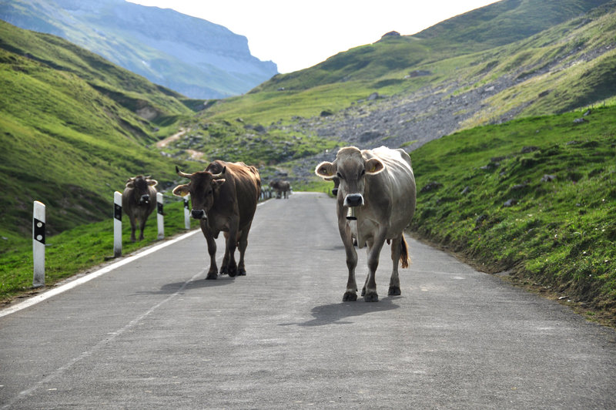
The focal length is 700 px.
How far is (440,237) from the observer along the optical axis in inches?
823

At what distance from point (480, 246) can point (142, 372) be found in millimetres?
11921

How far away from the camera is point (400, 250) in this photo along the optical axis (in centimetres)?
1161

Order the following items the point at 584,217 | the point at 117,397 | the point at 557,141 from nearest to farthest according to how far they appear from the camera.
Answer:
the point at 117,397 < the point at 584,217 < the point at 557,141

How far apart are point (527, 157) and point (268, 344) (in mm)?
20088

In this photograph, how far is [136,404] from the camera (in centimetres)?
502

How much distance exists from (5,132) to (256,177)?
2028 inches

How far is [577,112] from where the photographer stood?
43031mm

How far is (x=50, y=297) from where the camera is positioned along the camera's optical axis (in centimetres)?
1066

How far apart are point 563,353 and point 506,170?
19683mm

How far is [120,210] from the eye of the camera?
16797 millimetres

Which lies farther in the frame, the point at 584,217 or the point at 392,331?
the point at 584,217

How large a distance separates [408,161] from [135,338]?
770 cm

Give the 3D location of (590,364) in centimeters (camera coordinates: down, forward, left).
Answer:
(141, 622, -251)

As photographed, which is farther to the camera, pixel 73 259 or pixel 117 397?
pixel 73 259

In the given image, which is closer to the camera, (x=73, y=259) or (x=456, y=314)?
(x=456, y=314)

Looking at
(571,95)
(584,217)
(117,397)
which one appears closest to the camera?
(117,397)

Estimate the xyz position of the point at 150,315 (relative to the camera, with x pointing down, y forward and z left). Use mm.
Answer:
(1404, 8891, 2001)

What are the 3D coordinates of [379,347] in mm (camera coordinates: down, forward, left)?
(1400, 6895, -702)

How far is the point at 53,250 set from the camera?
22.9 m

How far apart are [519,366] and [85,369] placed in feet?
12.4

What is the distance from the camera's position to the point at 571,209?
16703 millimetres

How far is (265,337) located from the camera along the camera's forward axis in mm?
7414
